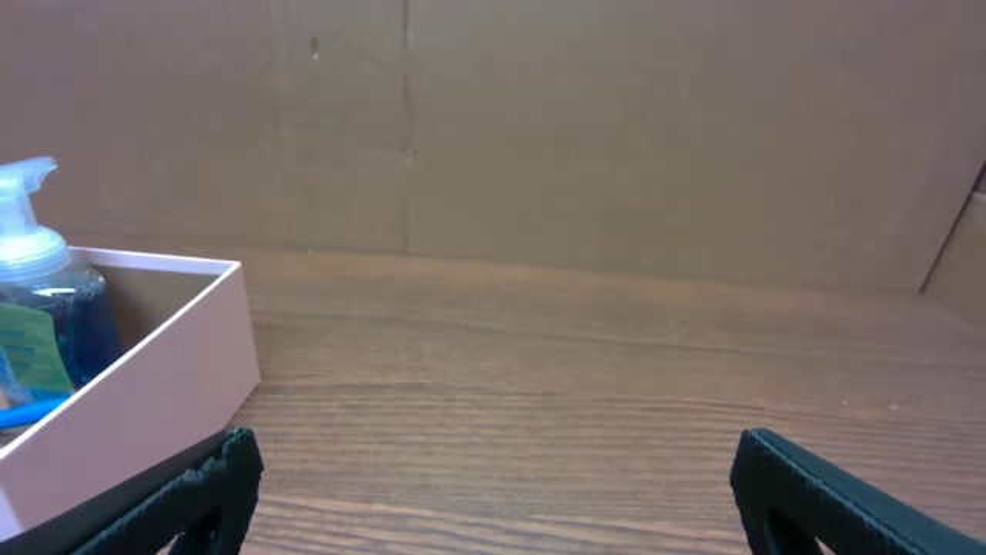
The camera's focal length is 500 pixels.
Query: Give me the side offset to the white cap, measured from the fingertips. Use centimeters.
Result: left by 27.3 cm
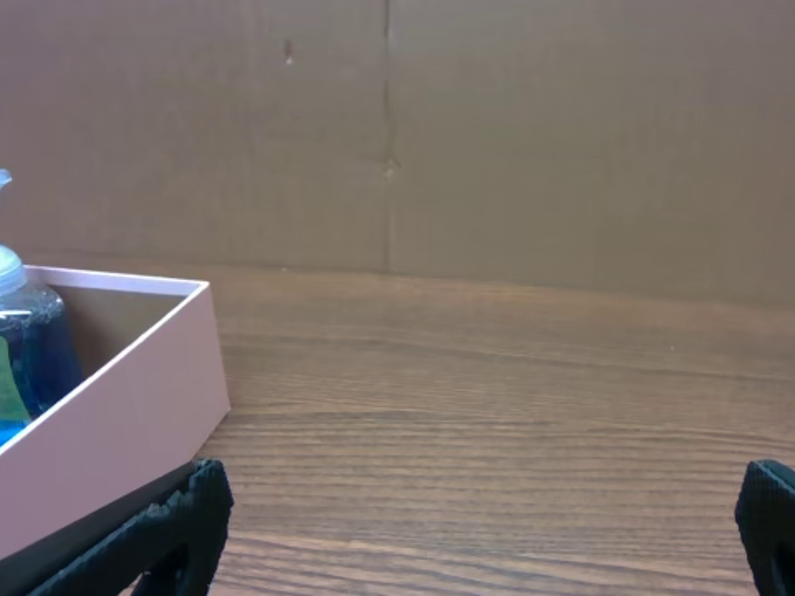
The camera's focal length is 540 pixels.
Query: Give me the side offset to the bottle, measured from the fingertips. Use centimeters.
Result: left by 26.9 cm
